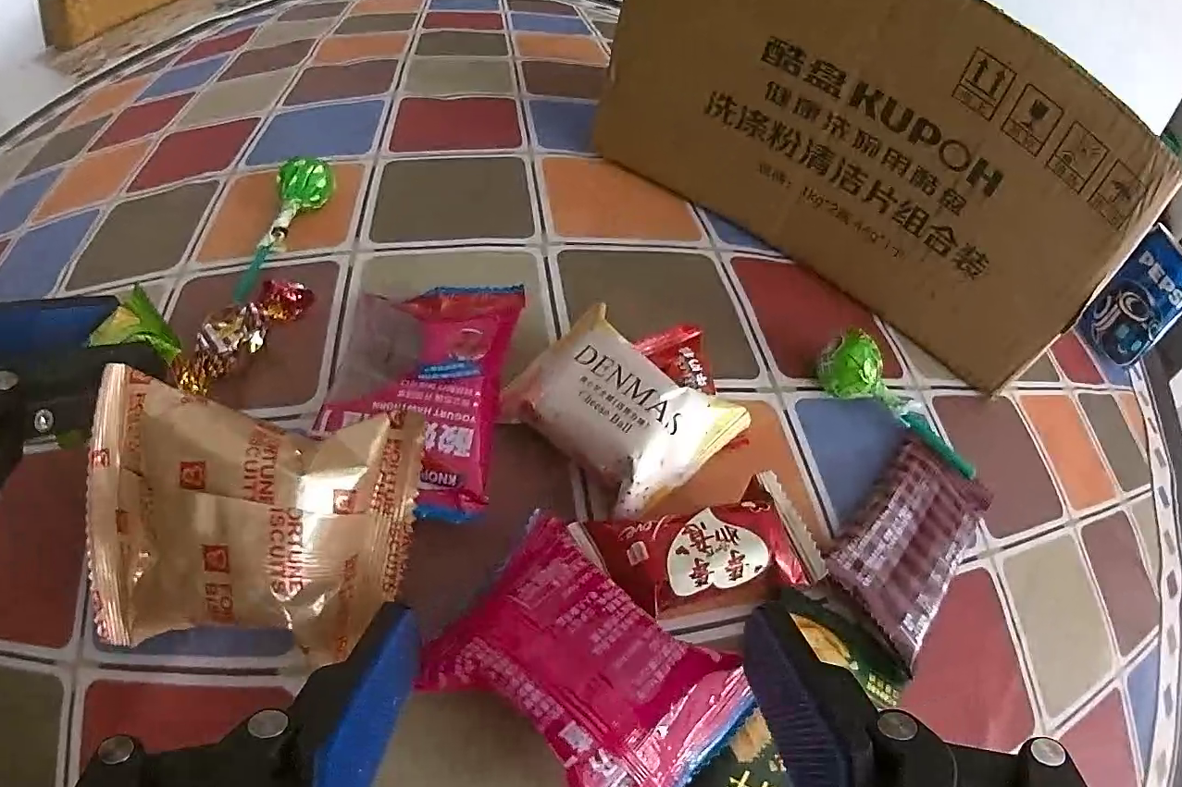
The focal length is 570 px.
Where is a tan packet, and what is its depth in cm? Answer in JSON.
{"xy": [597, 399], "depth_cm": 14.5}
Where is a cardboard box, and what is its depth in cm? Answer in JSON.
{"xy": [807, 82], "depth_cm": 17.1}
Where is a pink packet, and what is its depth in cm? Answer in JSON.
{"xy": [628, 705], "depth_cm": 10.6}
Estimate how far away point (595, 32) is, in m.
0.395
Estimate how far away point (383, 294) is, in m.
0.187
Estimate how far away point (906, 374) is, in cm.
21.4
